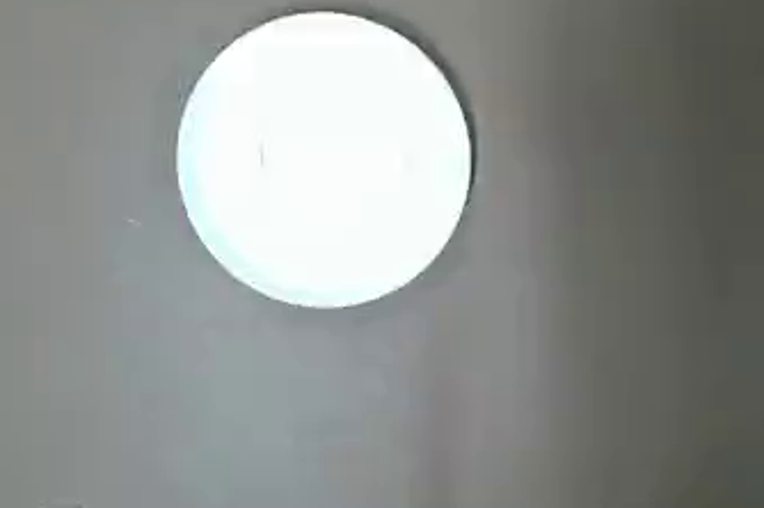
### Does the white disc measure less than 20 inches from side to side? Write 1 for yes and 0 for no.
1

